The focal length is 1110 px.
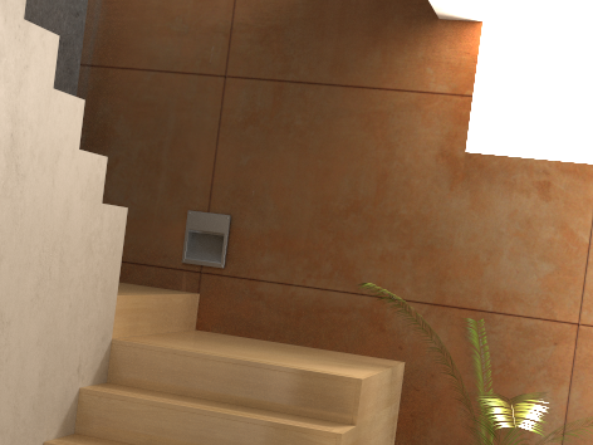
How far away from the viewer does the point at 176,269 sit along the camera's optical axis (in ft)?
18.1

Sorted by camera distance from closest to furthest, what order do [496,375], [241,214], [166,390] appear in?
[166,390], [496,375], [241,214]

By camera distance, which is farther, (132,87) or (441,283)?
(132,87)

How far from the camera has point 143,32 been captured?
5634 mm

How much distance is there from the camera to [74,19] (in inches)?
221

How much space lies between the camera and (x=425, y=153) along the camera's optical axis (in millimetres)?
5238

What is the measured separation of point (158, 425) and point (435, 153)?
6.25 ft

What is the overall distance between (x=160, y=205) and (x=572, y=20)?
6.97ft

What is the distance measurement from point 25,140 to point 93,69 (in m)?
2.10

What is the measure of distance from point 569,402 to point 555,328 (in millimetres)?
336

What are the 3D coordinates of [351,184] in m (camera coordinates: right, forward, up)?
(0.26, 5.32, 0.18)

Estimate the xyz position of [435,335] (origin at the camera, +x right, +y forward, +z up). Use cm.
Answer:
(64, 518, -52)

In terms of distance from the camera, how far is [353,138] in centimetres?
533

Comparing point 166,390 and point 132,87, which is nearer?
point 166,390

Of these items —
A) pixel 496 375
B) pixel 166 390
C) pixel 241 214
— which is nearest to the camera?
pixel 166 390

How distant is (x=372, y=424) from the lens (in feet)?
15.0

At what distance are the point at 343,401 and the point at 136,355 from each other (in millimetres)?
874

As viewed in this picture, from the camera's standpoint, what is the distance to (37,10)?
5.23 metres

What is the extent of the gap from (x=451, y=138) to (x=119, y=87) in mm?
1695

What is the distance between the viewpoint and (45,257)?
3885mm

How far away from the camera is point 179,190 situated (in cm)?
554

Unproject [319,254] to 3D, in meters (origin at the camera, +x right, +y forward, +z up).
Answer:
(0.11, 5.34, -0.15)

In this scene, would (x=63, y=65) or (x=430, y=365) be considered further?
(x=63, y=65)
